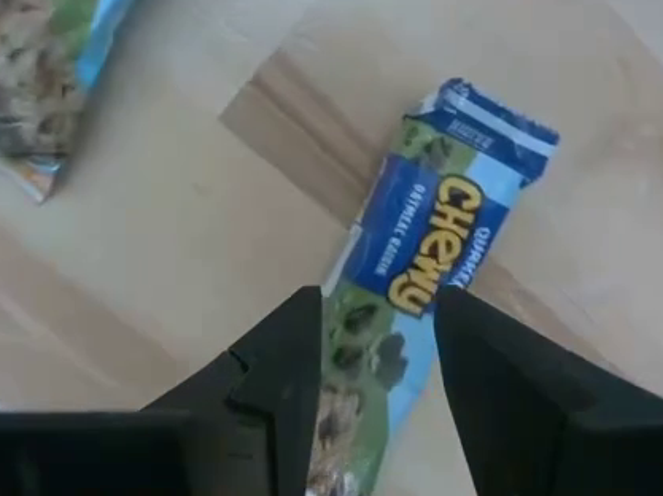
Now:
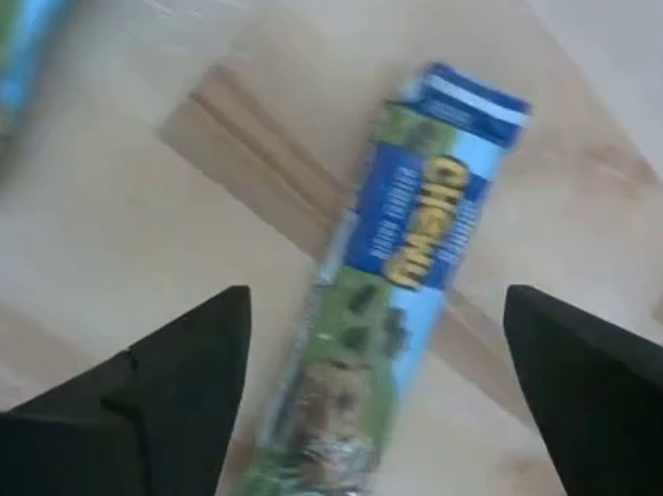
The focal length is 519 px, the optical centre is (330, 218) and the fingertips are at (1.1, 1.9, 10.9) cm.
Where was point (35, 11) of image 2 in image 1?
out of view
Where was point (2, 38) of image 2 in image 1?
[82, 20]
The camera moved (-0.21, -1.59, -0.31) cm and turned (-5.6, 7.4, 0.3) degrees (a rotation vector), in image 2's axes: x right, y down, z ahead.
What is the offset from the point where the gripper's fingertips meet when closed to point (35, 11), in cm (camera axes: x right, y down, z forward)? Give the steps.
Same point in image 1: out of view, so can't triangulate
Estimated depth ≈ 9.3 cm
Right of the camera = (x − centre x) × depth ÷ focal length = (35 − 330) × 9.3 ÷ 519 = -5.3 cm
Down from the camera = (y − centre y) × depth ÷ focal length = (11 − 218) × 9.3 ÷ 519 = -3.7 cm
From the fingertips = (right, down, depth) − fingertips = (-5.3, -3.7, 9.3) − (1.1, 1.9, 10.9) = (-6.4, -5.6, -1.6) cm
Between the fingers? no
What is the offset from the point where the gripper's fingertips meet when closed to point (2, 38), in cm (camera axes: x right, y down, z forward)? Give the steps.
Same point in image 1: (82, 20)
Lens distortion: small
Without the rotation = (82, 20) rotated by (5.6, -7.4, -0.3) degrees = (-22, -57)
Parallax in y = -57 − 38 = -95 px
Pixels from centre = -57 − 218 = -275 px
Depth = (focal length × move down − pixels from centre × move ahead) ÷ parallax = (519 × (-1.59) − (-275) × (-0.31)) ÷ (-95) = (-825.21 − 85.25) ÷ (-95) = -910.46 ÷ (-95) = 9.6 cm
Right of the camera = (x − centre x) × depth ÷ focal length = (2 − 330) × 9.6 ÷ 519 = -6.1 cm
Down from the camera = (y − centre y) × depth ÷ focal length = (38 − 218) × 9.6 ÷ 519 = -3.3 cm
From the fingertips = (right, down, depth) − fingertips = (-6.1, -3.3, 9.6) − (1.1, 1.9, 10.9) = (-7.2, -5.2, -1.3) cm
Between the fingers? no
